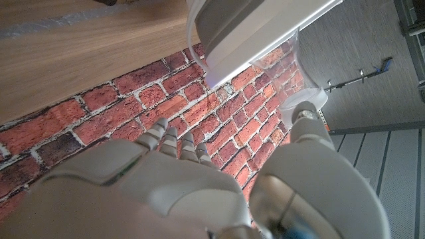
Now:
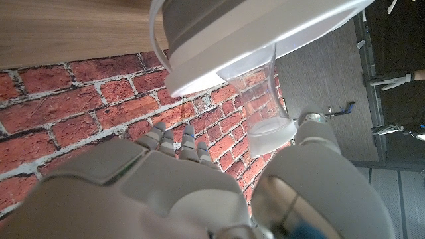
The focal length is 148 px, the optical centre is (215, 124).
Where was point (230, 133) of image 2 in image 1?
[255, 116]
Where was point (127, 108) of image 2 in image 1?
[162, 109]
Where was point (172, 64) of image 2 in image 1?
[210, 62]
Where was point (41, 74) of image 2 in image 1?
[96, 94]
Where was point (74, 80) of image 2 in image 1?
[118, 94]
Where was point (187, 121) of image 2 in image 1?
[214, 112]
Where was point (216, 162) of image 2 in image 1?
[246, 145]
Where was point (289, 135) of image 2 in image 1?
[319, 104]
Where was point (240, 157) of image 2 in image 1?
[268, 138]
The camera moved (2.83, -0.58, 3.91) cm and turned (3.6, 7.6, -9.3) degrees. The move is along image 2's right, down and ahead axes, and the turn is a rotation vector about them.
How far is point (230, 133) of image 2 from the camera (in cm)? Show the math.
Match in image 1: (255, 116)
Lens distortion: small
With the camera's turn undone = (255, 116) rotated by (-3.6, -7.6, 9.3) degrees = (235, 130)
Shift in x = 235 - 230 = 5 px, too small to triangulate
Depth ≈ 74.1 cm
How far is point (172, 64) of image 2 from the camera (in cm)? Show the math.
Match in image 1: (210, 62)
Lens distortion: small, but non-square pixels can throw off triangulation
Depth ≈ 17.9 cm
